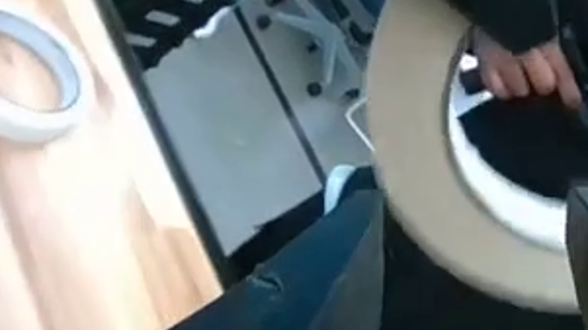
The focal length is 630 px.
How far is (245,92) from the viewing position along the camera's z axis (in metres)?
2.45

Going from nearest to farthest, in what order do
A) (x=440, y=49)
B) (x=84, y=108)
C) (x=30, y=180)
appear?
(x=440, y=49)
(x=30, y=180)
(x=84, y=108)

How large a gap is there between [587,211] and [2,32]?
0.45 m

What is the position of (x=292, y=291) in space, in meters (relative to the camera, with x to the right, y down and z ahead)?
(0.000, 0.013, 0.069)

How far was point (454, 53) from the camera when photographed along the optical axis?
0.439 ft

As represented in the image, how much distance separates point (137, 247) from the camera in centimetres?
45.1

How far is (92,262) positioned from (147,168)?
99 millimetres

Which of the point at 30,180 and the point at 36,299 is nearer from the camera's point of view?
the point at 36,299

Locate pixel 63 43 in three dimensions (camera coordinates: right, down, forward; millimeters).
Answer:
(-157, -86, 474)

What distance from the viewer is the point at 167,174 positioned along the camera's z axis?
1.675 feet

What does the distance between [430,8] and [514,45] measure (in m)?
0.02

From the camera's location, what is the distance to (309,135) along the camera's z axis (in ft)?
8.68

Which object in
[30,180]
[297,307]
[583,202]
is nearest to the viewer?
[297,307]

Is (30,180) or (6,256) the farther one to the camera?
(30,180)

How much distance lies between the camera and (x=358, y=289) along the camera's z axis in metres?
0.08

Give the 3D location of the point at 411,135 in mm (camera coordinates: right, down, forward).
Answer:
(27, -7, 143)

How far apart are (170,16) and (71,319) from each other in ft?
1.45

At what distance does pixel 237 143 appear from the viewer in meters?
2.23

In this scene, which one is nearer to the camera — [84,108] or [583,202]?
[583,202]

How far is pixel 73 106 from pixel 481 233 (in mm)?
361

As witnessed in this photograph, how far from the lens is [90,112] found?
48.5 cm

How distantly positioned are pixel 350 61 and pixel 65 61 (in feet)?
9.18

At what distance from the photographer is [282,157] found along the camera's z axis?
2.39 metres
